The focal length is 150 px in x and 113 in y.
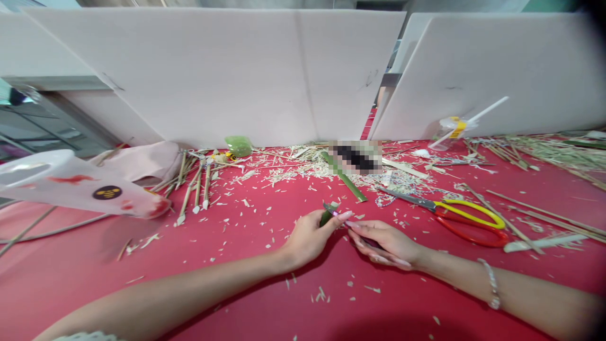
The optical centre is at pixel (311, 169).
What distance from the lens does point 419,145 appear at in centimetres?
55.8

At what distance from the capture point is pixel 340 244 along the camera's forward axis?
257 mm

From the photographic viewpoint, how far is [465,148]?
53.3 cm

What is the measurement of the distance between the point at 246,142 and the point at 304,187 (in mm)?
292

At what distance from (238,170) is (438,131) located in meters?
0.697

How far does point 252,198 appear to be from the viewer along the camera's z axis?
0.348m

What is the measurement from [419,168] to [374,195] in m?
0.211

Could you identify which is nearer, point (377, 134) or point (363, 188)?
point (363, 188)

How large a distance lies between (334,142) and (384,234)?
1.227ft

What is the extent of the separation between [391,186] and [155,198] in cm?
51.6

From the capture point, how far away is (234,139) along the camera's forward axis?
0.471 metres

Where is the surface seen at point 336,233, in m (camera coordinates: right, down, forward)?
(0.046, 0.156, 0.272)

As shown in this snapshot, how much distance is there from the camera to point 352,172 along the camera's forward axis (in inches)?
17.84

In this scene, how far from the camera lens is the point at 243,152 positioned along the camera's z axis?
1.656ft

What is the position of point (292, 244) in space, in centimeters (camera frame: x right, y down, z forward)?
(-2.6, 14.1, 21.0)

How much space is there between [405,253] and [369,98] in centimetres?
47.3

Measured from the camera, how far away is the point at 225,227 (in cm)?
28.6

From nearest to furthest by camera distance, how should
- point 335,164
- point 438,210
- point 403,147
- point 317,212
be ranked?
point 317,212 < point 438,210 < point 335,164 < point 403,147

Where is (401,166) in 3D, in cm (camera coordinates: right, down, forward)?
(26.7, -1.3, 44.2)

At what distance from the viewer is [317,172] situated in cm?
42.4

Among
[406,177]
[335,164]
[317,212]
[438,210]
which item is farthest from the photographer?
[335,164]

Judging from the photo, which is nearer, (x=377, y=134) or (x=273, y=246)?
(x=273, y=246)
